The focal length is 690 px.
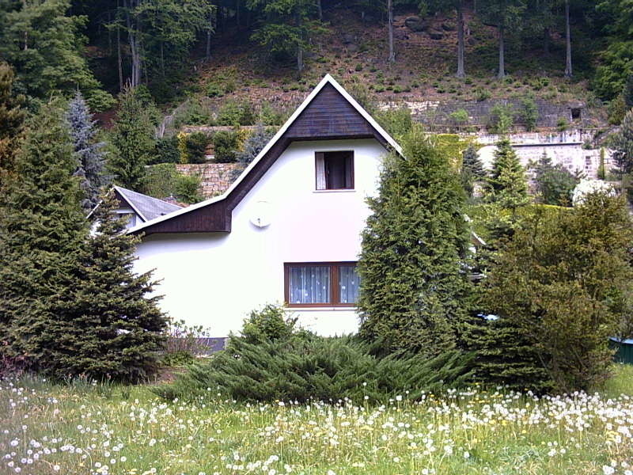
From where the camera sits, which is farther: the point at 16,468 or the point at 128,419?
the point at 128,419

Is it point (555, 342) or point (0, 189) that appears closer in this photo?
point (555, 342)

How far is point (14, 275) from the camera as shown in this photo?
11.7m

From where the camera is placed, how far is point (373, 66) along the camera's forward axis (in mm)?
65750

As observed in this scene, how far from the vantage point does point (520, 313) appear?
31.9ft

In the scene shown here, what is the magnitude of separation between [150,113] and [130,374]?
130 feet

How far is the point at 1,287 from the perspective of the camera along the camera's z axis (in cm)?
1188

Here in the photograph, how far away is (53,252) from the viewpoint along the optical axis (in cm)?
1195

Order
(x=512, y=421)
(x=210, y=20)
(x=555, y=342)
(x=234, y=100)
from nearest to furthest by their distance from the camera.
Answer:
1. (x=512, y=421)
2. (x=555, y=342)
3. (x=234, y=100)
4. (x=210, y=20)

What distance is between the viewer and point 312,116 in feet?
49.2

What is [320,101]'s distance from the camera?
14930 mm

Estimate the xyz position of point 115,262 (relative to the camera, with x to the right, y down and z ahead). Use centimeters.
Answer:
(-345, 43, 1184)

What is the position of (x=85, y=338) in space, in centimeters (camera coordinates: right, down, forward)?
(-383, 167, 1144)

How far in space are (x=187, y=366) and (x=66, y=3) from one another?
4163 centimetres

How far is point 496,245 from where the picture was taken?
35.1ft

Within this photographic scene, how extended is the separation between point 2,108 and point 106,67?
48370mm

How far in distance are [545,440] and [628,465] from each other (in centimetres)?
141

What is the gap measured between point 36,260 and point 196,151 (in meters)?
32.3

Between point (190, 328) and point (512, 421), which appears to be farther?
point (190, 328)

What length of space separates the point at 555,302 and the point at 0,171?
12683 millimetres

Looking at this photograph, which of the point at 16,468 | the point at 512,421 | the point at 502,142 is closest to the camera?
the point at 16,468

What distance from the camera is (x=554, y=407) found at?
8.51 m

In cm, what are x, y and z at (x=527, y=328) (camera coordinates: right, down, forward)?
(301, 130, 984)
